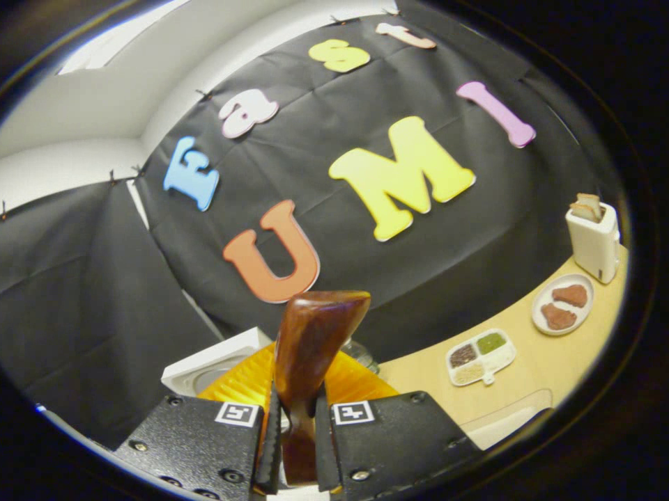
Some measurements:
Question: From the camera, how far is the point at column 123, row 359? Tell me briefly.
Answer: That's 50.2 cm.

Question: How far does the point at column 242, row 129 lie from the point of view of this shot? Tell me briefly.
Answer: About 68.1 cm.

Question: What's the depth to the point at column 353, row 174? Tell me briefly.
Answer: The camera is 63.3 cm from the point at column 353, row 174.

